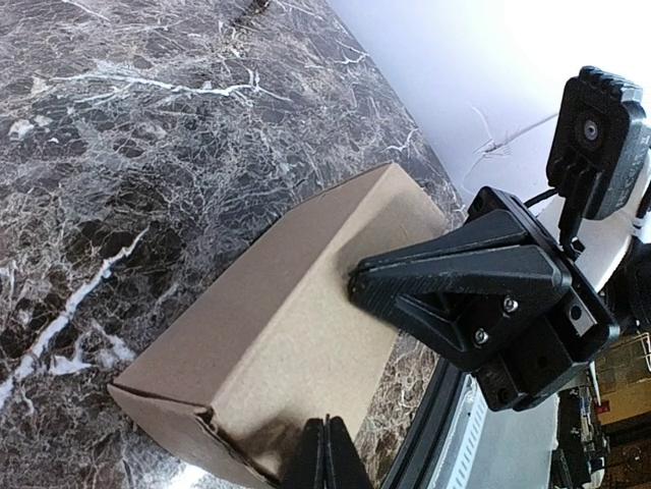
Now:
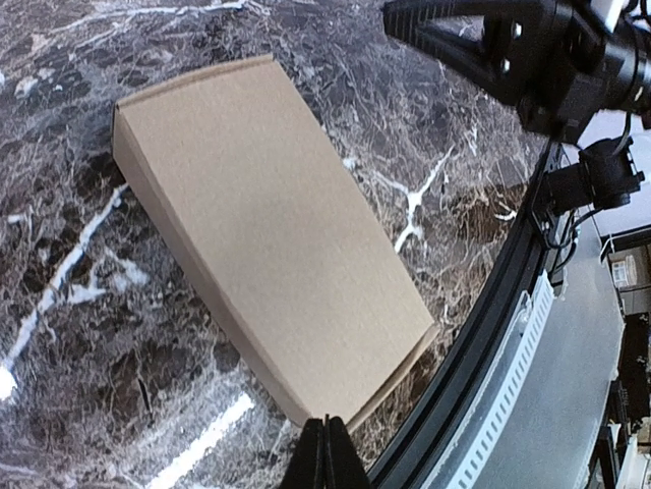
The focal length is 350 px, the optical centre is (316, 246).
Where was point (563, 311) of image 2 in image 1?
hidden
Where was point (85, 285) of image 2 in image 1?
[69, 357]
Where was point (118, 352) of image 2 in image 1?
[102, 432]
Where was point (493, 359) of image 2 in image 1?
[446, 437]
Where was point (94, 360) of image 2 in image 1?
[75, 438]
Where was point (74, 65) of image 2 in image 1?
[72, 121]
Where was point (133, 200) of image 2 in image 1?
[123, 274]
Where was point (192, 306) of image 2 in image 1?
hidden
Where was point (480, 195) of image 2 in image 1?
hidden
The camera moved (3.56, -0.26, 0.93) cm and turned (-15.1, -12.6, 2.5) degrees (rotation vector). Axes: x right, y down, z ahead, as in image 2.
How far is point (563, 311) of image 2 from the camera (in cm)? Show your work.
In image 1: hidden, so can't triangulate
Depth by eye: about 39.9 cm
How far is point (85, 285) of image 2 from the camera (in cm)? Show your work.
In image 1: (69, 357)
Lens distortion: too large to triangulate
Depth by eye: about 14.7 cm
